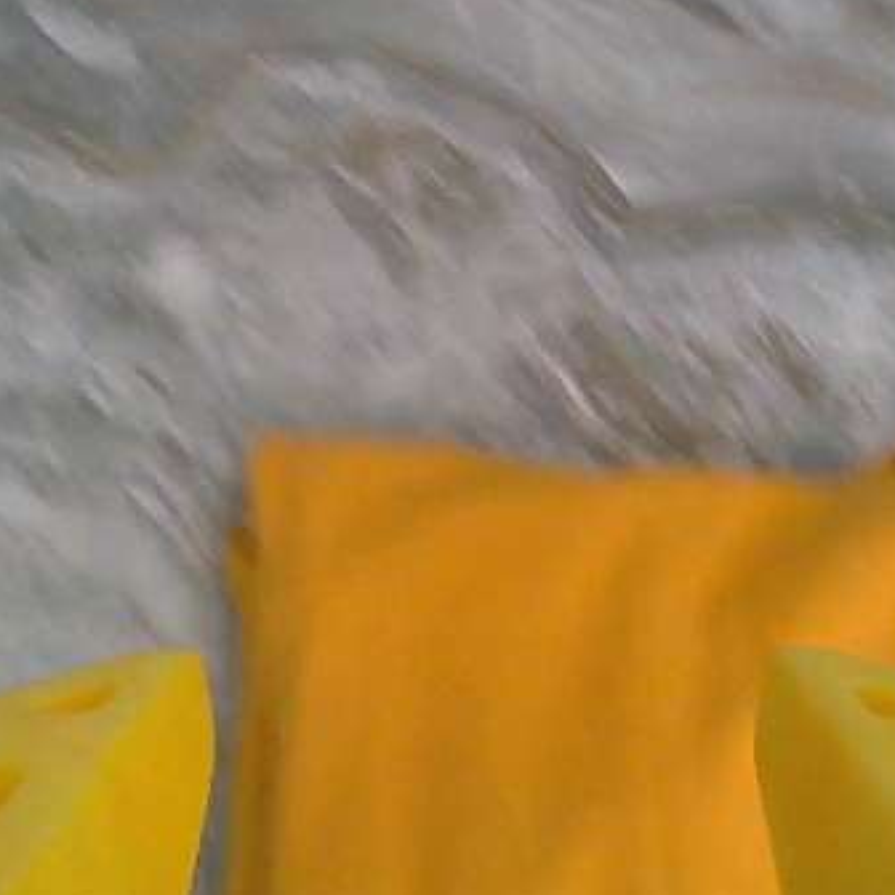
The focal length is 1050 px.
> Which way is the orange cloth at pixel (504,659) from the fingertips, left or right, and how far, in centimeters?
right by 0.5
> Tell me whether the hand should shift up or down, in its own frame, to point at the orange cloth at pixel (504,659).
down
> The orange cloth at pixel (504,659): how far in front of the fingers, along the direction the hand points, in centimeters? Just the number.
10.5
